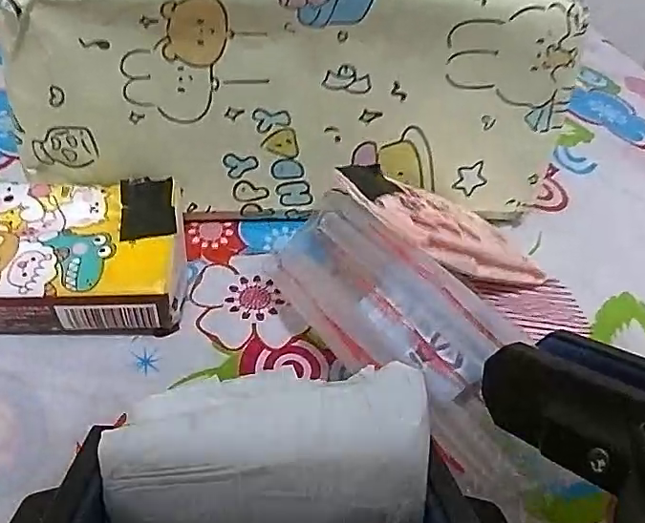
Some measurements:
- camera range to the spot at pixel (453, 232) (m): 0.178
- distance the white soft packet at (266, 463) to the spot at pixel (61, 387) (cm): 8.9
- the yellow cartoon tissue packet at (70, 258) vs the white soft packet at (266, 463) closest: white soft packet
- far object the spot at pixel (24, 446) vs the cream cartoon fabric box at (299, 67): cream cartoon fabric box at (299, 67)
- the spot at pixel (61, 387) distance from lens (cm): 15.4
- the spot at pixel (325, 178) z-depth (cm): 20.6
